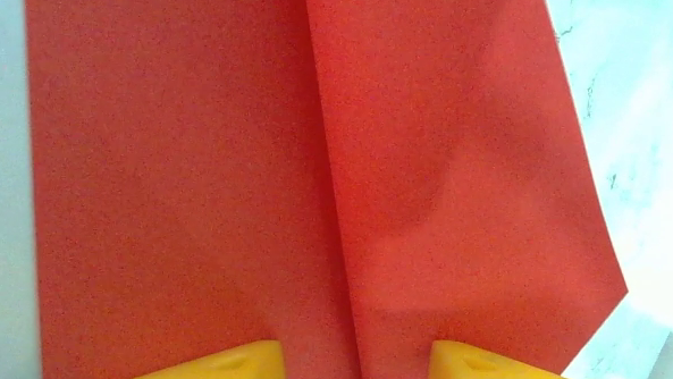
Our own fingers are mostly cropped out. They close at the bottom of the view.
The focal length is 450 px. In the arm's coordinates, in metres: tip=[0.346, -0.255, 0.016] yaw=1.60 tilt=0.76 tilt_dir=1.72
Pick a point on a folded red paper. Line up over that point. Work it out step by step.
Folded red paper: at (183, 158)
Where the gripper would land: (351, 359)
Error right in the picture ~ -0.026 m
Error up in the picture ~ 0.049 m
Picture right, in the arm's axes = (cos(yaw), sin(yaw)) = (cos(1.60), sin(1.60)) = (-0.029, 1.000)
Picture up, in the arm's axes = (-sin(yaw), cos(yaw)) = (-1.000, -0.029)
Move = error right * picture right + error up * picture up = -0.026 * (-0.029, 1.000) + 0.049 * (-1.000, -0.029) = (-0.048, -0.027) m
Goal = tip + move = (0.346, -0.255) + (-0.048, -0.027) = (0.298, -0.282) m
Length of the move = sqrt((-0.048)**2 + (-0.027)**2) = 0.055 m
Lined up already (within 0.02 m)? 0.055 >= 0.02, so no
